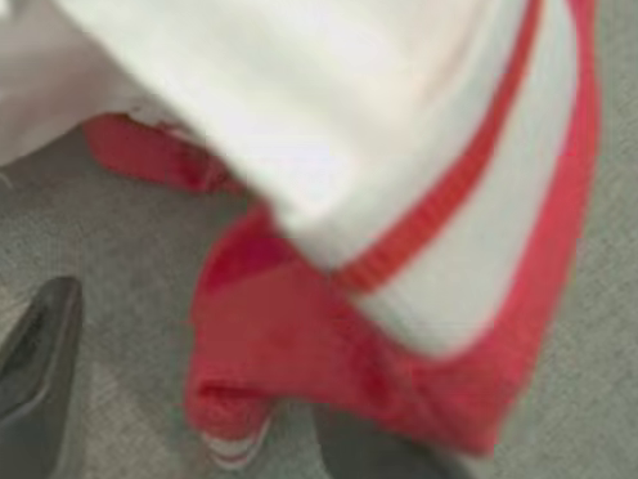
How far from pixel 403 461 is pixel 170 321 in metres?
0.054

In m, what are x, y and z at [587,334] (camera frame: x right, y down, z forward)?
(0.057, 0.021, 0.152)

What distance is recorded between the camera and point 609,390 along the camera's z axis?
0.148 m

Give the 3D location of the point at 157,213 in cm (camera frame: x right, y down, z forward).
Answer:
(-3.3, -0.6, 12.6)

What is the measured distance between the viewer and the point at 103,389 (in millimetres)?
104

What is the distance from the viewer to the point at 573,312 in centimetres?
15.4

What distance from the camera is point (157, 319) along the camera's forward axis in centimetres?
11.4

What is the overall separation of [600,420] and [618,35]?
12.8 centimetres

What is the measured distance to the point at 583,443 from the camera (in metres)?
0.139

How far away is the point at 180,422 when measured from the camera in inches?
4.18

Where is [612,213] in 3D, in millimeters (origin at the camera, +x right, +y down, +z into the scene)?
(70, -6, 174)

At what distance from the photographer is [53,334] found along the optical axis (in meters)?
0.084

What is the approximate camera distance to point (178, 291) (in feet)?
0.388

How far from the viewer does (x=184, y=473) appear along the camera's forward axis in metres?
0.103
